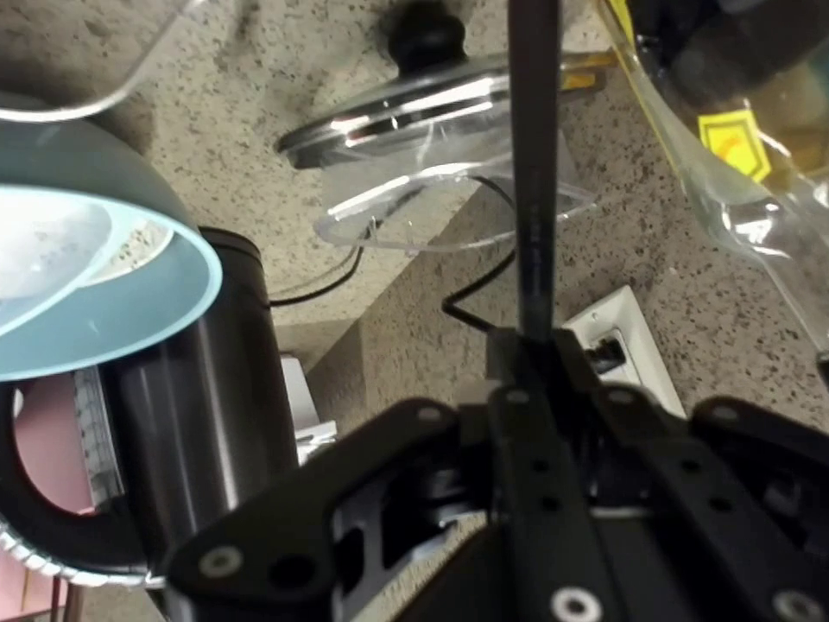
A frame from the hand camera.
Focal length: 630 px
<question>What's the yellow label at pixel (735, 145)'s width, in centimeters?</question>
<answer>Around 1.6 centimeters.</answer>
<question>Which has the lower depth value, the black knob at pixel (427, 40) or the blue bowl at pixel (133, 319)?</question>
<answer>The black knob.</answer>
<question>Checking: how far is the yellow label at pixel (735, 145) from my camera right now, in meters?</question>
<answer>Around 0.193 meters.</answer>
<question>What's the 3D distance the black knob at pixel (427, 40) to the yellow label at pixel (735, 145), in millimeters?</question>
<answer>Around 187 millimeters.</answer>
